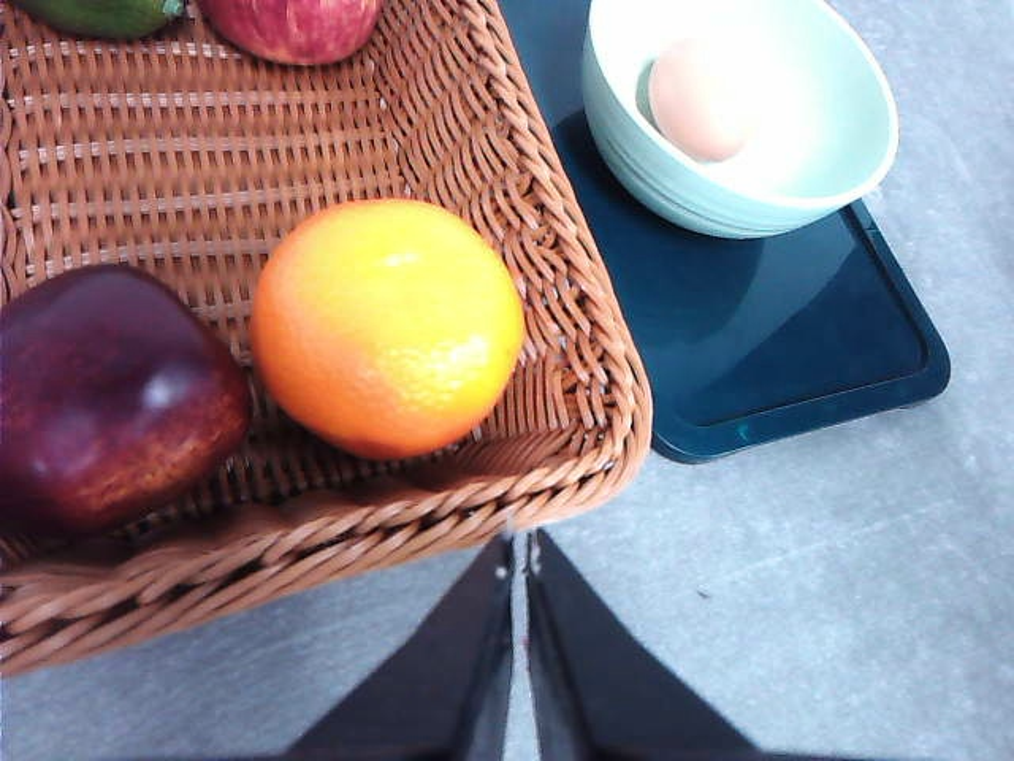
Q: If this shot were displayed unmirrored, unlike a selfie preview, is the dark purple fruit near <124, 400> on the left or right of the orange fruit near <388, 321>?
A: left
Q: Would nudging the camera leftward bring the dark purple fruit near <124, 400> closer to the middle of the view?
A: yes
